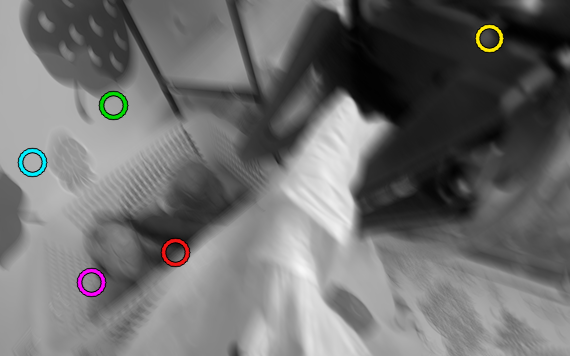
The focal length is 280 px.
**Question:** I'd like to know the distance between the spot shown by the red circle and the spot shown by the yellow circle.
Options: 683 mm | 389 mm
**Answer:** 389 mm

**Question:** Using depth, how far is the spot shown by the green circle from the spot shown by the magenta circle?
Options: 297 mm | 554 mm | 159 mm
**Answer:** 297 mm

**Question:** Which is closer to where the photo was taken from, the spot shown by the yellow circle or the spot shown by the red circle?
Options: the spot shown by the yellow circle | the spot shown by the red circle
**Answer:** the spot shown by the yellow circle

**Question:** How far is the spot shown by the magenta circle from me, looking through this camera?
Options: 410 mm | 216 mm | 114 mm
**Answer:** 410 mm

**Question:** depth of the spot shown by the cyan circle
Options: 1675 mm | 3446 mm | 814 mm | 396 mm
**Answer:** 396 mm

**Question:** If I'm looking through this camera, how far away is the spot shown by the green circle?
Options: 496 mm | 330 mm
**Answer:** 496 mm

